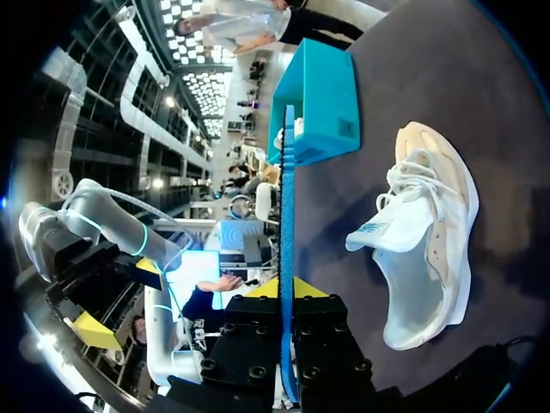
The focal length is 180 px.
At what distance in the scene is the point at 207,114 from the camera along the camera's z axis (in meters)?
6.606

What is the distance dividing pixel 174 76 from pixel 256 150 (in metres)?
6.735

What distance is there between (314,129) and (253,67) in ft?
25.229

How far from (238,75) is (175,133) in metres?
3.659

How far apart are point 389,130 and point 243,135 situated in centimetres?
731.3

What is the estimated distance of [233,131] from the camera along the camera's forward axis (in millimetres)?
6708

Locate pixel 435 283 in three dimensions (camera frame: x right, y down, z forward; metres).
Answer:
(0.173, 0.084, 0.146)

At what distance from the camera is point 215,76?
18.080 feet

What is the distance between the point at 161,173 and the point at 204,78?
4.355 metres

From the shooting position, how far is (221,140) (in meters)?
6.773

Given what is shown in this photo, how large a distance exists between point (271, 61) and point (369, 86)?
21.612 feet

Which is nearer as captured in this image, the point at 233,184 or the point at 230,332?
the point at 230,332

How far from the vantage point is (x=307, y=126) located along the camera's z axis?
31.9cm

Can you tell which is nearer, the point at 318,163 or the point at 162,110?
the point at 318,163

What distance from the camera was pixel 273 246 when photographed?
2.893 m

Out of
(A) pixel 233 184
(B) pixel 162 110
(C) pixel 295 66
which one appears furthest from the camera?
(B) pixel 162 110

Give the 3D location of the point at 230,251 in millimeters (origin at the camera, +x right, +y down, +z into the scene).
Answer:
(-1046, 742, 3181)

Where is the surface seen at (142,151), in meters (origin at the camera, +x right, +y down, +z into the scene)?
(-4.974, -2.075, 4.466)

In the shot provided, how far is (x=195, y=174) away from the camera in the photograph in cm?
717.3

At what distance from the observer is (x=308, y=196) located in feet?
2.116

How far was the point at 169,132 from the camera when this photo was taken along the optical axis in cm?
583.8

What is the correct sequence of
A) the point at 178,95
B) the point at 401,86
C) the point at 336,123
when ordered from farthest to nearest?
the point at 178,95 → the point at 336,123 → the point at 401,86

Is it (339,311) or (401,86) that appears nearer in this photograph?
(339,311)
